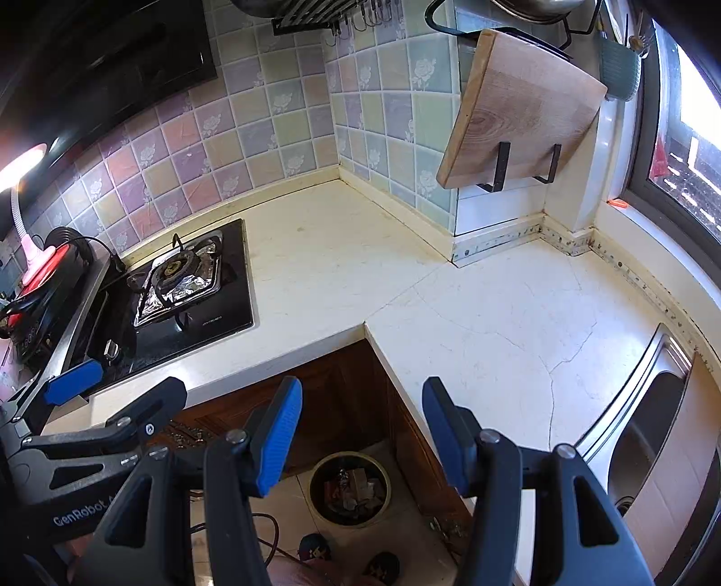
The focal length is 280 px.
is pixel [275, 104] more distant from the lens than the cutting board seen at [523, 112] yep
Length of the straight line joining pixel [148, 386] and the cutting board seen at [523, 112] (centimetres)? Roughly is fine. 67
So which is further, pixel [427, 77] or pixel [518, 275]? pixel [518, 275]
